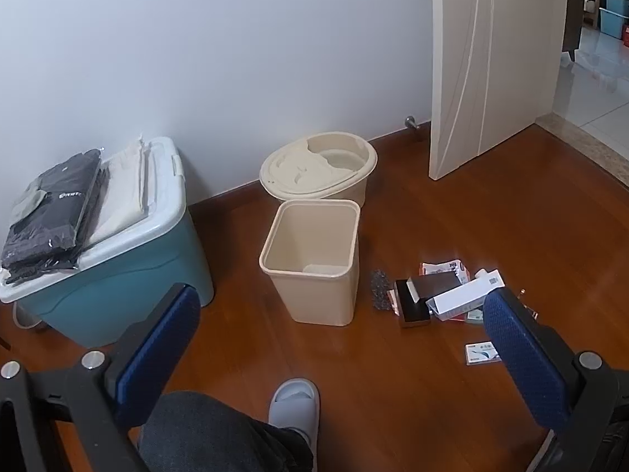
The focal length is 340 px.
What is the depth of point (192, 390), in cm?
70.4
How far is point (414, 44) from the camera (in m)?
1.192
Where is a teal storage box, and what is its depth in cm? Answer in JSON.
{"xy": [117, 275], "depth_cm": 66.4}
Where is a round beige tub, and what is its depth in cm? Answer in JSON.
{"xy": [319, 167], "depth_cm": 106.9}
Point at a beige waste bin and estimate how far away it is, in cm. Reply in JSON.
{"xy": [310, 260], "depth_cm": 96.7}
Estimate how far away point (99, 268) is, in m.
0.621
